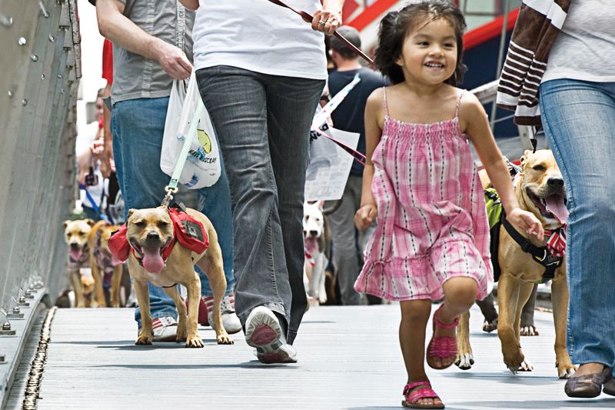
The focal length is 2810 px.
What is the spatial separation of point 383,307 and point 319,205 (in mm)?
8566

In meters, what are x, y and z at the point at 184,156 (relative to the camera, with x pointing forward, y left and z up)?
(12.95, 0.57, 0.22)

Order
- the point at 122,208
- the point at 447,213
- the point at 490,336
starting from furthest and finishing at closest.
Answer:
the point at 122,208
the point at 490,336
the point at 447,213

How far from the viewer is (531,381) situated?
34.8 ft

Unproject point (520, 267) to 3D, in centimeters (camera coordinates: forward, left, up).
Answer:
(1191, -90, -26)

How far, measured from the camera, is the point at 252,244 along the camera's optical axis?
10.8 m

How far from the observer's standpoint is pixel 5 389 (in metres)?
8.05

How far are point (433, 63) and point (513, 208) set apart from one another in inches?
21.3

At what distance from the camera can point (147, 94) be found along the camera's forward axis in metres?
13.7

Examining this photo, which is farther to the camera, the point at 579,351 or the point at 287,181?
the point at 287,181

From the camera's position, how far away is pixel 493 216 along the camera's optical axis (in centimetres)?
1273

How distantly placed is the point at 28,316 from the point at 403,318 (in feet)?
13.8

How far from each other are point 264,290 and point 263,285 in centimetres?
3

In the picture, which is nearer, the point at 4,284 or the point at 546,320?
the point at 4,284

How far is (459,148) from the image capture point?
29.4 ft

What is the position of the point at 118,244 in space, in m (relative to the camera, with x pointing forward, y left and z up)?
(13.77, 0.93, -0.19)

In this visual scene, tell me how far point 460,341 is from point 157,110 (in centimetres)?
244

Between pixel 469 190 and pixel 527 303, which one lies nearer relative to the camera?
pixel 469 190

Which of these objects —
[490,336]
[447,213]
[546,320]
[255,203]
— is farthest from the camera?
[546,320]

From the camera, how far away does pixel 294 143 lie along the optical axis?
11586mm

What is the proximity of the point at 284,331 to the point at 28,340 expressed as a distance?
2.74 m

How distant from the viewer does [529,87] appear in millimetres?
10375

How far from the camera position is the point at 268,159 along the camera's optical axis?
36.4 feet
